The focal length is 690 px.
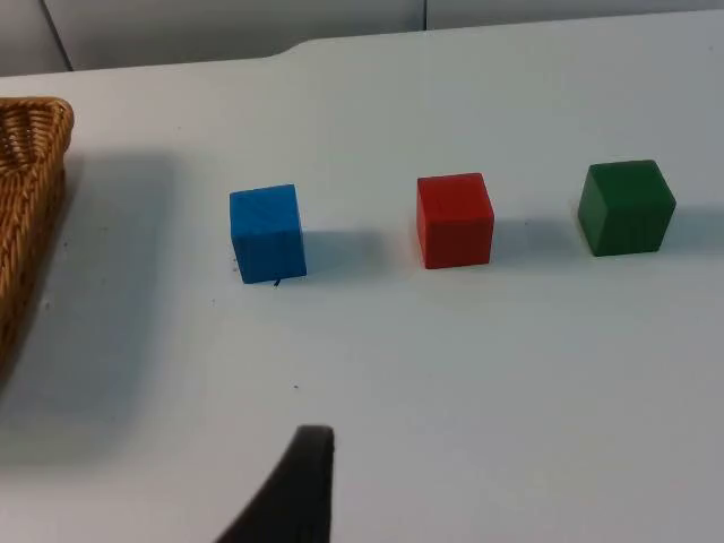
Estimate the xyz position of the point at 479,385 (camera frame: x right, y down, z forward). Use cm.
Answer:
(7.5, 6.0, 44.1)

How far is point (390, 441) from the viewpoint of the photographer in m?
0.419

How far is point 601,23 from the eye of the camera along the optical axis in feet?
2.377

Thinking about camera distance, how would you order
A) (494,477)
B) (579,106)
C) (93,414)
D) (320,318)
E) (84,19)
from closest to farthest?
(494,477)
(93,414)
(320,318)
(579,106)
(84,19)

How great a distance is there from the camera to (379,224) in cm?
54.4

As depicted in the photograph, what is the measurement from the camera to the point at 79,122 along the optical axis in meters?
0.654

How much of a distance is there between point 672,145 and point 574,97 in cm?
10.1

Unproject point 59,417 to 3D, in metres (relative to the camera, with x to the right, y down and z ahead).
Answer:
(-0.192, 0.081, 0.443)

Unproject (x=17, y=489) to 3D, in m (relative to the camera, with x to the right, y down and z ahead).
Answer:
(-0.204, 0.117, 0.412)

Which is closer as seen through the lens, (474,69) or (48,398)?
(48,398)

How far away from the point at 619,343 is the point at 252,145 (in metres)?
0.354

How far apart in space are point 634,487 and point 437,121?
0.366m

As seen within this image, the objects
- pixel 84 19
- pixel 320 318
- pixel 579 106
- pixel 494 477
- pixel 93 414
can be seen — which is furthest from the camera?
pixel 84 19

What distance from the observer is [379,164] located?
0.593 m

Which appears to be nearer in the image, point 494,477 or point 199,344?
point 494,477

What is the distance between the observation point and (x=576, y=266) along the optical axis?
504 mm

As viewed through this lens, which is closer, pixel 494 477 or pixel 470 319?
pixel 494 477

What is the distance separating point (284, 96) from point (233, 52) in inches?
5.82

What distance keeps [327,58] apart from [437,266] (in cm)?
31.1

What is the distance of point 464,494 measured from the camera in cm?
39.4

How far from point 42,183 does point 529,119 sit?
0.407 meters

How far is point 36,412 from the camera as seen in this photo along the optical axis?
0.446m

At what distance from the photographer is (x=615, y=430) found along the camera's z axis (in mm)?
416
